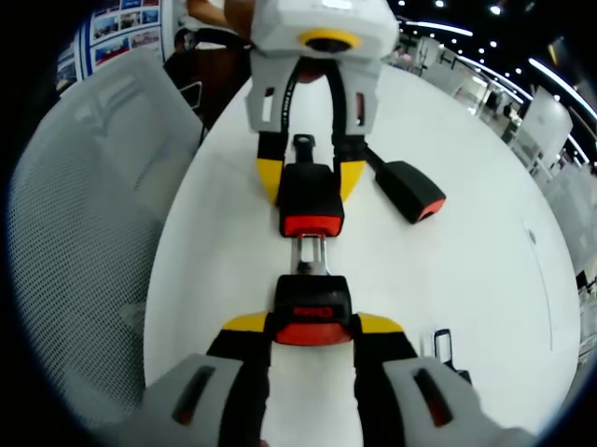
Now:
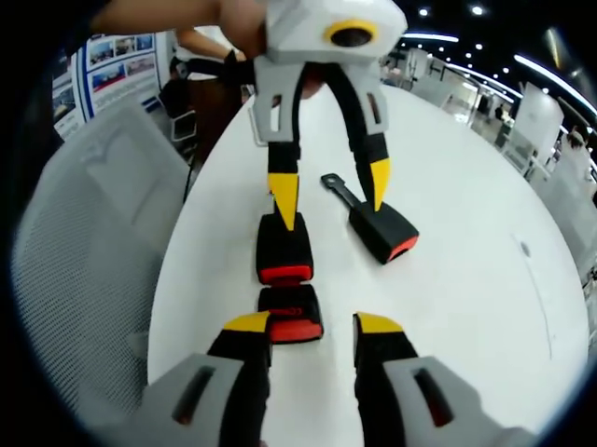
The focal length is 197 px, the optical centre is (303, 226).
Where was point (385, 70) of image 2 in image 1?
[395, 55]
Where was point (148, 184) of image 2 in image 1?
[156, 136]
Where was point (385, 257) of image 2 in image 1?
[415, 217]
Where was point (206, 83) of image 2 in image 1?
[216, 52]
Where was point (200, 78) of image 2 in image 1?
[209, 47]
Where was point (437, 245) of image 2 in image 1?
[457, 215]
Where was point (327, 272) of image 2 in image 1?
[358, 227]
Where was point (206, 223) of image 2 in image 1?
[219, 176]
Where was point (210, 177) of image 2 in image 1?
[222, 133]
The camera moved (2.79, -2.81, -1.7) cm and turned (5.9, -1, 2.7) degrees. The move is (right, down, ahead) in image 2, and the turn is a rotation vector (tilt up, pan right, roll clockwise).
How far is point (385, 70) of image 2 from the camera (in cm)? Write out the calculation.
Match in image 1: (395, 55)
Lens distortion: too large to triangulate
Depth ≈ 320.1 cm
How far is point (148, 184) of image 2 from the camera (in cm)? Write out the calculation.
Match in image 1: (156, 136)
Lens distortion: too large to triangulate
Depth ≈ 21.1 cm
